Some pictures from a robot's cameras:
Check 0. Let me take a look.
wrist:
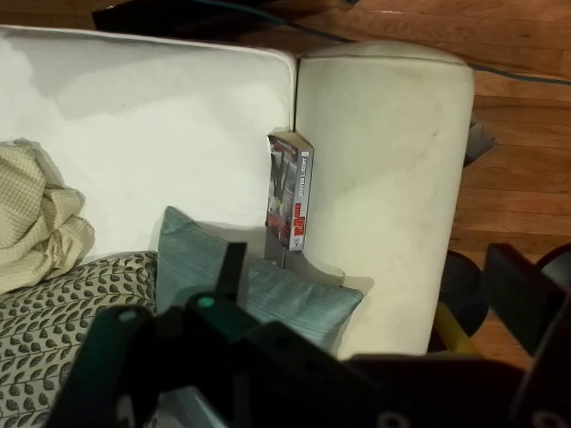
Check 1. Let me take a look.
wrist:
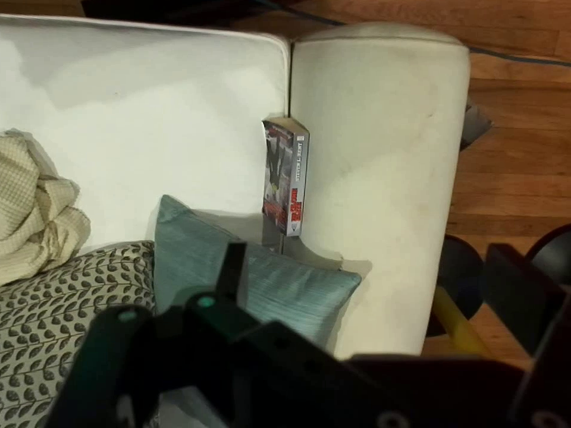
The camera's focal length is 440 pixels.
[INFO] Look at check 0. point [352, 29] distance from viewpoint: 113 centimetres
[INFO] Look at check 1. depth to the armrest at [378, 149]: 58 centimetres
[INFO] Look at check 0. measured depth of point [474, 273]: 133 centimetres
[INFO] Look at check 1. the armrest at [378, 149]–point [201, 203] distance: 34 centimetres
